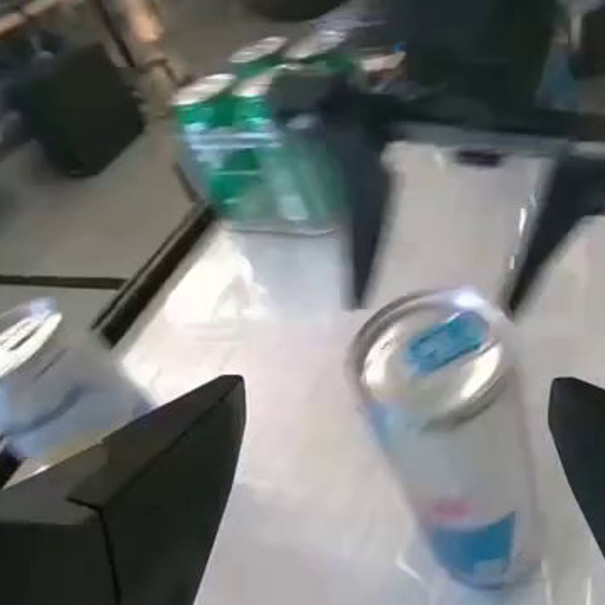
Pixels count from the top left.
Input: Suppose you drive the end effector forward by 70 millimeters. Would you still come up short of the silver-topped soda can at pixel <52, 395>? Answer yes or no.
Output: yes
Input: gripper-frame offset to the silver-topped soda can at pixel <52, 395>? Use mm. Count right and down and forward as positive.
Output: -155, 72, 130
